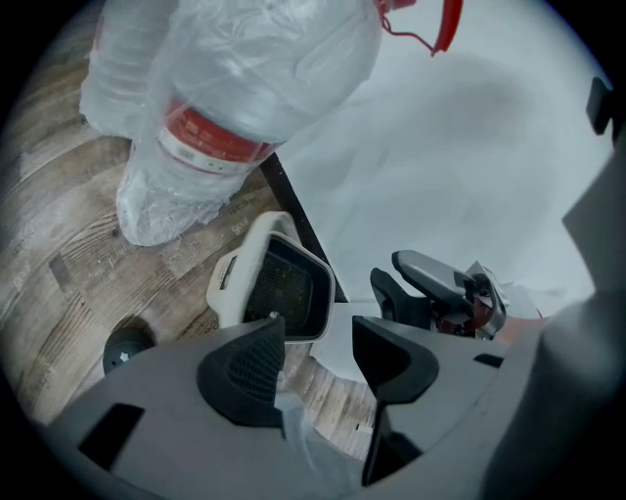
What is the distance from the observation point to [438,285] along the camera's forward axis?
0.370 ft

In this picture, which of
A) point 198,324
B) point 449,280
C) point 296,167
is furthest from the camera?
point 296,167

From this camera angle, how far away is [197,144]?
0.433ft

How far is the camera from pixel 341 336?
0.56 metres

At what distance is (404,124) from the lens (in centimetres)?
25.5

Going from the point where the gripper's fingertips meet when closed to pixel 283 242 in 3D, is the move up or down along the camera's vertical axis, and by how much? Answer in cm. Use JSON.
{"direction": "up", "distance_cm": 6.6}

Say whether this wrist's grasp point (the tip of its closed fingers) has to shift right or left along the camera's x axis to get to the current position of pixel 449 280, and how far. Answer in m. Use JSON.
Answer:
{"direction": "right", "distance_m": 0.124}

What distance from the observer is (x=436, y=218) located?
0.33 metres

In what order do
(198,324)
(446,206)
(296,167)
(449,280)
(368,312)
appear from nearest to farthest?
(449,280), (198,324), (446,206), (296,167), (368,312)

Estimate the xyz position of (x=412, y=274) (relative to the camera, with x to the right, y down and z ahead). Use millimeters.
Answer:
(92, 24, 123)

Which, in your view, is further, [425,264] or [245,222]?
[245,222]

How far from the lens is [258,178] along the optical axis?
44.9 cm

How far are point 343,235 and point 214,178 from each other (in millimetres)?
395

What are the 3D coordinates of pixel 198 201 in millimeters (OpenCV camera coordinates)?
(-247, -102, 259)

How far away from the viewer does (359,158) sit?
0.35m

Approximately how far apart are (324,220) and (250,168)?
0.959 feet

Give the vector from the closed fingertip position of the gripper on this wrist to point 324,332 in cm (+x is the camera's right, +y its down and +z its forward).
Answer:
(1.5, 13.7, 19.9)

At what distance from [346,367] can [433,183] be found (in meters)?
0.73

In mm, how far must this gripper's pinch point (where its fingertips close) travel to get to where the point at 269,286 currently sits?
201

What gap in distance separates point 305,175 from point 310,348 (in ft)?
2.13

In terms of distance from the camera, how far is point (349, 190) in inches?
15.88

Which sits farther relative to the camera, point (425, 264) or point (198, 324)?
point (198, 324)

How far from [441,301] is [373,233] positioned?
0.35 m

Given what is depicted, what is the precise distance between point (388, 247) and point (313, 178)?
1.054ft

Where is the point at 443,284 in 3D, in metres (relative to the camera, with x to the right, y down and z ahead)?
(0.122, 0.034, 0.111)

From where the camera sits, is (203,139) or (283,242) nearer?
(203,139)

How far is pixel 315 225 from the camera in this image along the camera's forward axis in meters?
0.51
